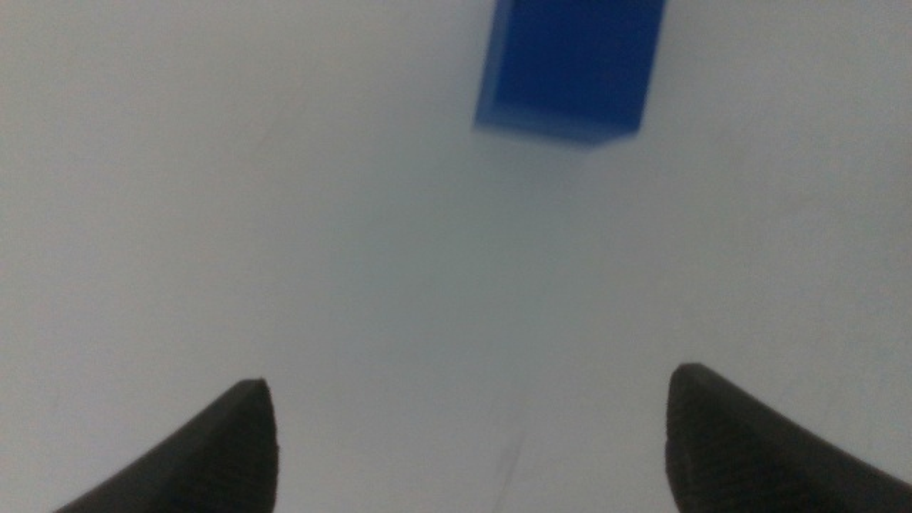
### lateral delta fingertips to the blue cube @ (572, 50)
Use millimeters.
Roughly 31 mm right.

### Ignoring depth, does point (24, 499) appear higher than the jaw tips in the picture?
No.

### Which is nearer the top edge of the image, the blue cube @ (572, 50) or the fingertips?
The blue cube @ (572, 50) is nearer the top of the image than the fingertips.

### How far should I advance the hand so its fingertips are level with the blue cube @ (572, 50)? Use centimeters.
About 10.8 cm.

